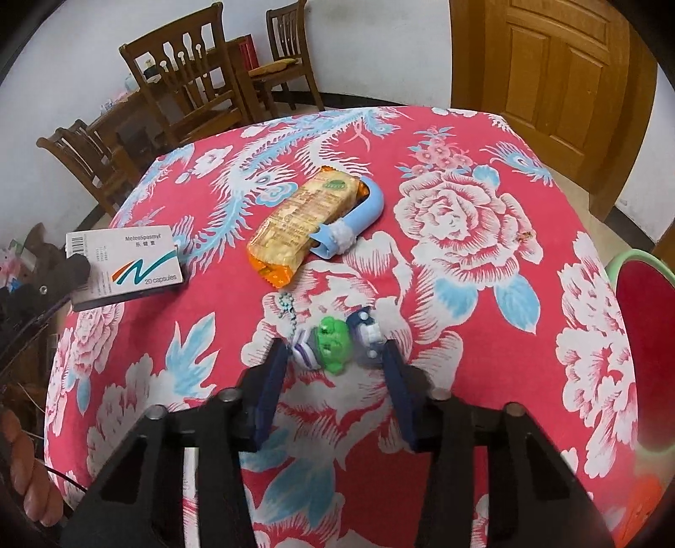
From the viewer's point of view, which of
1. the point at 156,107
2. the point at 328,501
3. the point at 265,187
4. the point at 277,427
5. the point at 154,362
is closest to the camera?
the point at 328,501

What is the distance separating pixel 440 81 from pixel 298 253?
141.3 centimetres

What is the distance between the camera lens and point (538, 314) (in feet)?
0.394

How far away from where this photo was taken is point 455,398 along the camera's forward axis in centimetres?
7.3

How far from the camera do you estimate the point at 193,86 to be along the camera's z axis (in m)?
0.685

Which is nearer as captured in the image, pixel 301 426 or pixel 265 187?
pixel 301 426

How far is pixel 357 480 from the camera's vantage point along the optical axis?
95 mm

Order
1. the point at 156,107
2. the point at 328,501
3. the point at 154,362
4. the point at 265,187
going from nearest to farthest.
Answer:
the point at 328,501 < the point at 154,362 < the point at 265,187 < the point at 156,107

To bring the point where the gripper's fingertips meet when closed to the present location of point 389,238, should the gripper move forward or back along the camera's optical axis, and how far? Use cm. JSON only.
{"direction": "forward", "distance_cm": 3.8}

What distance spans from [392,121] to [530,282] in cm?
24.3

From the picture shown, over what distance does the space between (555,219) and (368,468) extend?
0.740ft

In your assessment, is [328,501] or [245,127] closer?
[328,501]

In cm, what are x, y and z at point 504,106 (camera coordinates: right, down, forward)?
(91.5, -93.9, 94.4)

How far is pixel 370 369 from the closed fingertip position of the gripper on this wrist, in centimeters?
1.9

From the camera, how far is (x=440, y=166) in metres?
0.205

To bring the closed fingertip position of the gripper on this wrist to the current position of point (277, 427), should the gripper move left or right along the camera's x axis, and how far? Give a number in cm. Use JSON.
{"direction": "left", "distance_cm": 3.1}

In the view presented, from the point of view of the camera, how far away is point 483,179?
0.189m

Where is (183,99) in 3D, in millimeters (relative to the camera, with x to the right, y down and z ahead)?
(-593, -701, 698)

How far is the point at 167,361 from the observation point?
144 mm

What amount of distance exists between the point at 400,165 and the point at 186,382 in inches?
9.33

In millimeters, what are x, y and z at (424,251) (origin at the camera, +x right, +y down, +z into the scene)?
(57, -18, 158)

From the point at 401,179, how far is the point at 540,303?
14.4cm

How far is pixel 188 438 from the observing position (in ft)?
0.201

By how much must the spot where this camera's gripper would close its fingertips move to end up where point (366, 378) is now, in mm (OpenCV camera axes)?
(14, 13, -7)

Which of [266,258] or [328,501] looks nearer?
[328,501]

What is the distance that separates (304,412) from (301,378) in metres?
0.018

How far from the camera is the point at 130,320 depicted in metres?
0.169
